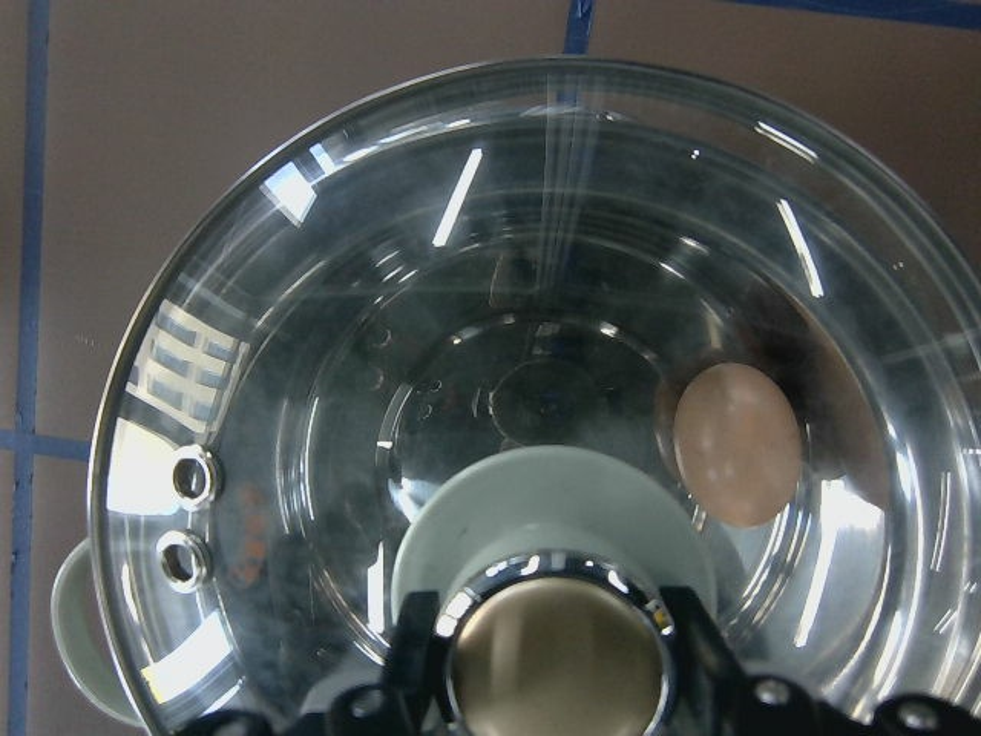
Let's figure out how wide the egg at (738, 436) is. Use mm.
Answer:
Looks like 42 millimetres.
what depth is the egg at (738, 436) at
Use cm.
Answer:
It's 24.5 centimetres away.
